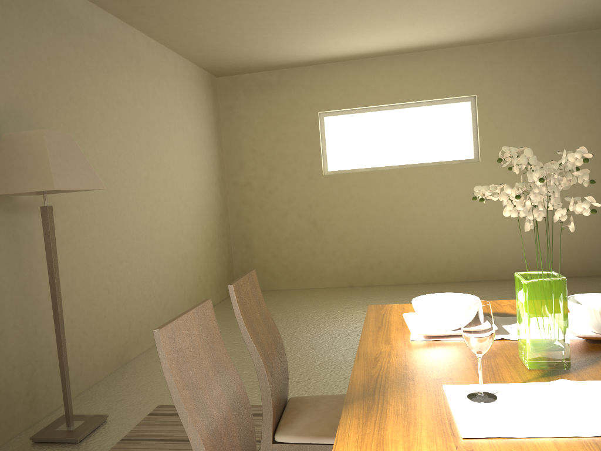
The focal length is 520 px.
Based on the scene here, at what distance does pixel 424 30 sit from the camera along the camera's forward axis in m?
5.75

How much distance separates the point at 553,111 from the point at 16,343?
6.21 m

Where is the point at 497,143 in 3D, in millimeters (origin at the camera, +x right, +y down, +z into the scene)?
(2491, -1033, 6566)

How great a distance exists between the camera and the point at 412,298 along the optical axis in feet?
19.8

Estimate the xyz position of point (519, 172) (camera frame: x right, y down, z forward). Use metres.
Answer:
(2.76, -0.66, 6.55)

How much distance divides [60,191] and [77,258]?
0.70 m

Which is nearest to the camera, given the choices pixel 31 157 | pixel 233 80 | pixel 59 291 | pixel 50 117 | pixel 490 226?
pixel 31 157

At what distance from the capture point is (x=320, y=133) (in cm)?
705

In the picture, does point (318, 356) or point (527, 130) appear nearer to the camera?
point (318, 356)

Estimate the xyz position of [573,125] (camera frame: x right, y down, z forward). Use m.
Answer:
(3.35, -1.22, 6.39)

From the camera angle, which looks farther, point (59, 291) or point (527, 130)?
point (527, 130)

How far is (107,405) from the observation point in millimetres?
3504

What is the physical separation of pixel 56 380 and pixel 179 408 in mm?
2690

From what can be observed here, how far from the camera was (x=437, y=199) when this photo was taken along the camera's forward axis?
6.75m

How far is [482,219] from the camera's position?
6.67 metres

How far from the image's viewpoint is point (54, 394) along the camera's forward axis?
3.48 meters

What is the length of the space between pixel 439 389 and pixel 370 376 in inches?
8.2

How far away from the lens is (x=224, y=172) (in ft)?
23.7

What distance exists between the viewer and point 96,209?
4.11 metres

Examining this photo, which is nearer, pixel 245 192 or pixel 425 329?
pixel 425 329

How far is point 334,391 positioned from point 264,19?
3477mm

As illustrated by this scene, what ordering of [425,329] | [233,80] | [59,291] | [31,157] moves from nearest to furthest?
1. [425,329]
2. [31,157]
3. [59,291]
4. [233,80]

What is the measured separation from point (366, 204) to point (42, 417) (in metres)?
4.64
